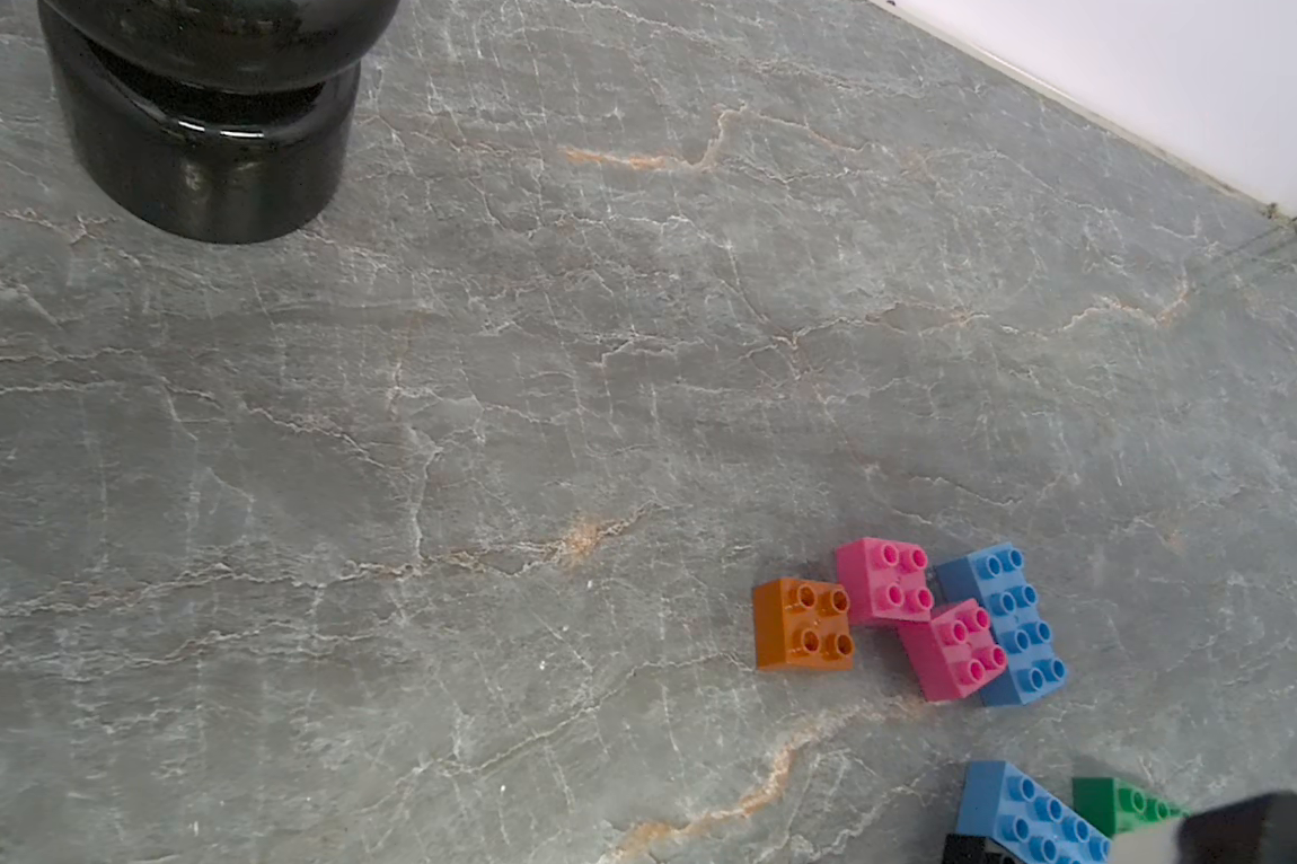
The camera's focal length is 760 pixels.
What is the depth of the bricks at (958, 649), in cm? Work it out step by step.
Physical span ≈ 3.7 cm
Edge pixels: (914, 668), (992, 636)
Span in pixels = √((992 − 914)² + (668 − 636)²) = 84 px
Distance from the camera = focal length × physical span / span in pixels = 760 × 3.7 / 84 = 33.5 cm
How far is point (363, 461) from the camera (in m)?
0.264
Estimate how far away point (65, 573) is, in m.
0.219
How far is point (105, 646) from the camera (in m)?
0.218
